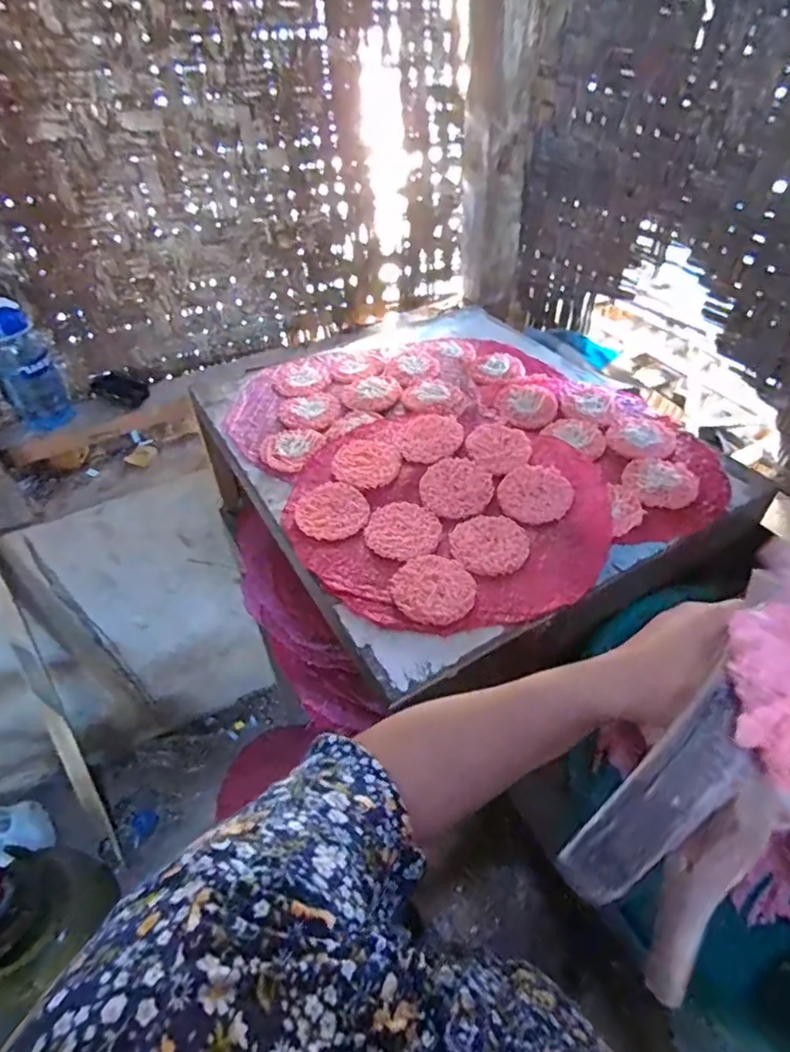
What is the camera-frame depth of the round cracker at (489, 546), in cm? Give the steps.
Opposite edges: (449, 546), (530, 546)
Physical size across the line of sight ≈ 8.4 cm
Apparent size = 530 - 449 = 81 px
Focal length ≈ 560 px
Distance from the camera = focal length * physical size / apparent size = 560 * 8.4 / 81 = 58.1 cm
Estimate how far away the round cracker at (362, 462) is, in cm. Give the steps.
Opposite edges: (331, 465), (402, 465)
Physical size across the line of sight ≈ 8.6 cm
Apparent size = 402 - 331 = 71 px
Distance from the camera = focal length * physical size / apparent size = 560 * 8.6 / 71 = 67.8 cm
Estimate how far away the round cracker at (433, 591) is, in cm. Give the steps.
Opposite edges: (389, 590), (477, 590)
Physical size across the line of sight ≈ 8.6 cm
Apparent size = 477 - 389 = 88 px
Distance from the camera = focal length * physical size / apparent size = 560 * 8.6 / 88 = 54.7 cm
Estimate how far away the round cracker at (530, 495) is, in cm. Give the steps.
Opposite edges: (496, 495), (574, 495)
Physical size across the line of sight ≈ 8.8 cm
Apparent size = 574 - 496 = 78 px
Distance from the camera = focal length * physical size / apparent size = 560 * 8.8 / 78 = 63.2 cm
